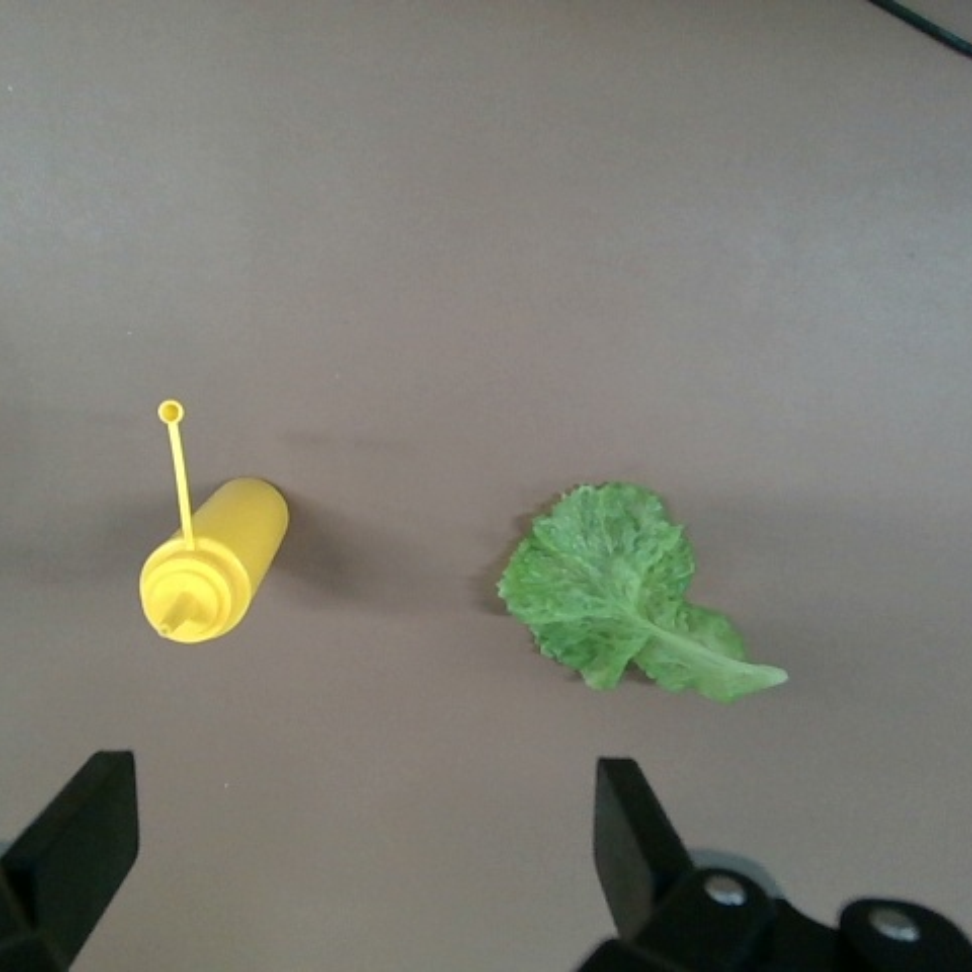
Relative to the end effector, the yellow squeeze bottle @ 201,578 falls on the left.
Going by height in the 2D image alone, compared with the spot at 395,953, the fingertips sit higher.
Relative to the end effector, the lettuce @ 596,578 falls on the right.
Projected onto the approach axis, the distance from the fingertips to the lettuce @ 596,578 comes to 295 mm.
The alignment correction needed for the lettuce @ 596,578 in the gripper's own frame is 115 mm to the right and 27 mm down.
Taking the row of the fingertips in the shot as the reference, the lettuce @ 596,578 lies above it.
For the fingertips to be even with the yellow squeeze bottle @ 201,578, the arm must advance 161 mm.
